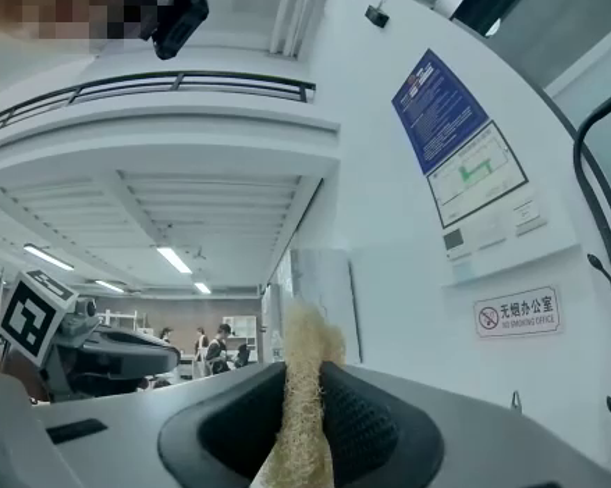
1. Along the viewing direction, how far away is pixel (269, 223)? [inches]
approximately 109.0 inches
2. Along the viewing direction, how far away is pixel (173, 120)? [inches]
approximately 47.5 inches
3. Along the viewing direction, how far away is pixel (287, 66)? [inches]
approximately 95.3 inches
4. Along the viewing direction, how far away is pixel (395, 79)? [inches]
approximately 33.0 inches
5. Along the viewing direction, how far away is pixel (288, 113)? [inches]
approximately 54.4 inches
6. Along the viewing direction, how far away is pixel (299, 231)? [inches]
approximately 96.3 inches
